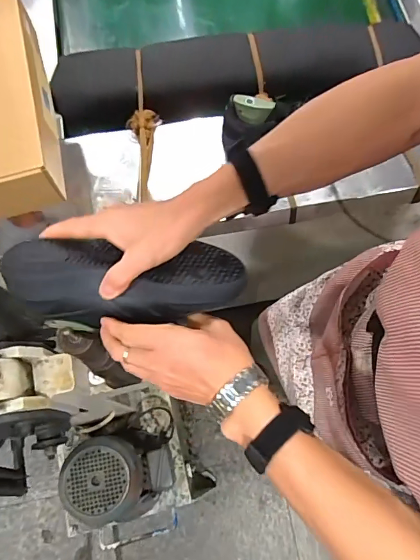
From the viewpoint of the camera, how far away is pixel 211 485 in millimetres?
1187

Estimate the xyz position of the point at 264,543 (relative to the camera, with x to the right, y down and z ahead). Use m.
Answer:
(0.153, 0.745, 1.129)

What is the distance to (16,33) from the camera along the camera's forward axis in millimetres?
676

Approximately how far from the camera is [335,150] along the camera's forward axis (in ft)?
1.264

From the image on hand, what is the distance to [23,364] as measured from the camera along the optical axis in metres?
0.634

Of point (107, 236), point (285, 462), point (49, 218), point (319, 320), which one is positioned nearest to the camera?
point (285, 462)

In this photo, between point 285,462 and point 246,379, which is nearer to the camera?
point 285,462

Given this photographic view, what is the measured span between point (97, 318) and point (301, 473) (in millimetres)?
245

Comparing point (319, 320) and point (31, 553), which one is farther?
point (31, 553)

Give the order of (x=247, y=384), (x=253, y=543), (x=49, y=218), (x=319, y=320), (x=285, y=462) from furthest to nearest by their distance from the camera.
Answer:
(x=253, y=543), (x=49, y=218), (x=319, y=320), (x=247, y=384), (x=285, y=462)

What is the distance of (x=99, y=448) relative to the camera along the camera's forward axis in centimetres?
83.4

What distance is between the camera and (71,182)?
0.792m

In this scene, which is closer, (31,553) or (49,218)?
(49,218)

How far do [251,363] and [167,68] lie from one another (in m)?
0.678

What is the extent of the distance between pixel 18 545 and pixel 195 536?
0.504m

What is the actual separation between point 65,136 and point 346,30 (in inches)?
23.81

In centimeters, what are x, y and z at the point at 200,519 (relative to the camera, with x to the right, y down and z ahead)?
(-2.8, 70.2, 117.8)

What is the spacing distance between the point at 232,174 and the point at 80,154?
524 mm

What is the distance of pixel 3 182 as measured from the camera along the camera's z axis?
0.577 m

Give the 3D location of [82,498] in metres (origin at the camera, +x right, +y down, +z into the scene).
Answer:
(-0.248, 0.429, 0.798)

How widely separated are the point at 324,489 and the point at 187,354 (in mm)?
159

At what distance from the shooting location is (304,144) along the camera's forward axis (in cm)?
38.3

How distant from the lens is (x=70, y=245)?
0.436 metres
